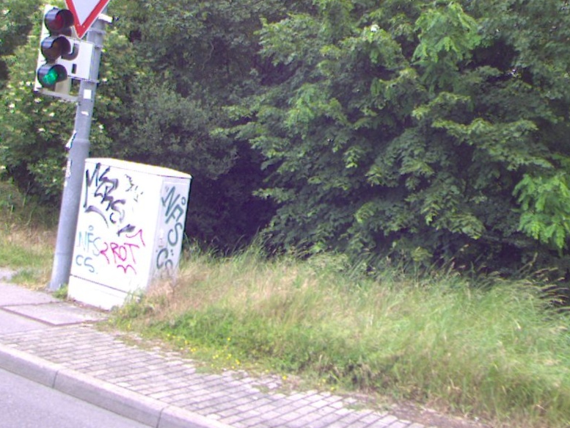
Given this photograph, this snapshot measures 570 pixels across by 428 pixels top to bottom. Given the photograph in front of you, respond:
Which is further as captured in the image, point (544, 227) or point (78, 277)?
point (544, 227)

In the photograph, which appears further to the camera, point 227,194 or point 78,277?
point 227,194

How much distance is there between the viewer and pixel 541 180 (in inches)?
343

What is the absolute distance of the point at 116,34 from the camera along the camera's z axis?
12430 mm

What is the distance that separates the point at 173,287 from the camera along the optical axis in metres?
7.42

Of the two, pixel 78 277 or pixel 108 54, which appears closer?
pixel 78 277

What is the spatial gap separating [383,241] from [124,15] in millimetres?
6612

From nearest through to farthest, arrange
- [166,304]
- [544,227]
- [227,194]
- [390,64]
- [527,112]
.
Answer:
[166,304], [544,227], [527,112], [390,64], [227,194]

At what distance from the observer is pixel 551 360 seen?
5888 mm

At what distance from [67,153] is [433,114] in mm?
6672

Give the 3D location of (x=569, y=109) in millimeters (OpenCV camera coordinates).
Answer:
(4130, -1470, 10457)

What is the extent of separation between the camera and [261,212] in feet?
52.3

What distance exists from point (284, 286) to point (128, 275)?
5.30 feet

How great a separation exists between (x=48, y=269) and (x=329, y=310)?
393 cm

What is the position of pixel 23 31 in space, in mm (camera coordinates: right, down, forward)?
(-5030, -3384, 13903)

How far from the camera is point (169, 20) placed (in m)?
12.6

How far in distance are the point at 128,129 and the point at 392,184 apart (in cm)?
457

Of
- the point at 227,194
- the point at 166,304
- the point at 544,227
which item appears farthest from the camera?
the point at 227,194

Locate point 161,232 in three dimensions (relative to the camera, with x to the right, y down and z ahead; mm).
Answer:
(-1240, 172, 7271)

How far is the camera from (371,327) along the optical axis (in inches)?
245

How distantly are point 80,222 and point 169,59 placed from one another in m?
6.29

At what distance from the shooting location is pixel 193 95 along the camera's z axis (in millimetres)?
13165

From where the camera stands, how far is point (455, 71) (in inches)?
415
